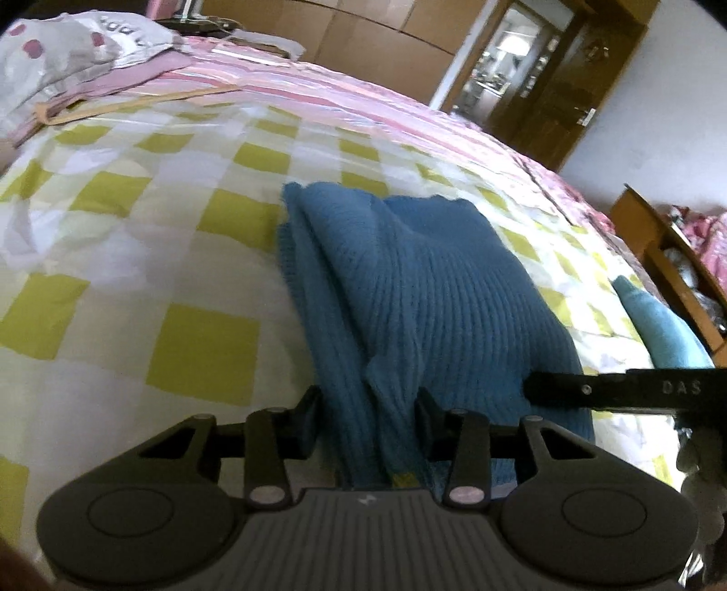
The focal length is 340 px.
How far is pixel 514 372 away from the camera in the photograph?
0.175 metres

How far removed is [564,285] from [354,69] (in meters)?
2.103

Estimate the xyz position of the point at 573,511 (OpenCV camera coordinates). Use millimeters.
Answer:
(40, 37, 48)

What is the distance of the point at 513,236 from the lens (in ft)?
1.414

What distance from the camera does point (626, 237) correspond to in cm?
136.3

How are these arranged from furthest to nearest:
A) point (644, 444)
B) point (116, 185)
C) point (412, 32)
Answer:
point (412, 32) → point (644, 444) → point (116, 185)

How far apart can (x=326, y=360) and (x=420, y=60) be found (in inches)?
93.89

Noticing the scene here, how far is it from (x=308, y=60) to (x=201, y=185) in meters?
2.120

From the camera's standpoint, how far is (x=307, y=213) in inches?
7.81

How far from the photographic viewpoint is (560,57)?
2.085 m

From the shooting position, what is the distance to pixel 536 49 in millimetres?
2877

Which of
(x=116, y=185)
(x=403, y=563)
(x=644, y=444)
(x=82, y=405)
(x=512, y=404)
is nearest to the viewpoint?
(x=403, y=563)

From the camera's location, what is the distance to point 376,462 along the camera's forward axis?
129mm

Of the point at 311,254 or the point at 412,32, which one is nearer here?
the point at 311,254

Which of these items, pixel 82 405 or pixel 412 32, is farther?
pixel 412 32

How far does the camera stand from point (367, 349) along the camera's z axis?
0.493 feet

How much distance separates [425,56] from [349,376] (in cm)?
239.9

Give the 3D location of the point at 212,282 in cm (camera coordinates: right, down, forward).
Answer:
(-9.3, -2.1, 19.1)

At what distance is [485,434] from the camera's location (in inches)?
3.31

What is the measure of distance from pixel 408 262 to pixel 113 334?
0.167m

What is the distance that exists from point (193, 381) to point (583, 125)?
9.549 ft

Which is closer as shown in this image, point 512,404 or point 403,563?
point 403,563

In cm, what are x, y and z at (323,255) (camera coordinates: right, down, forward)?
(-2.3, -3.3, 18.2)
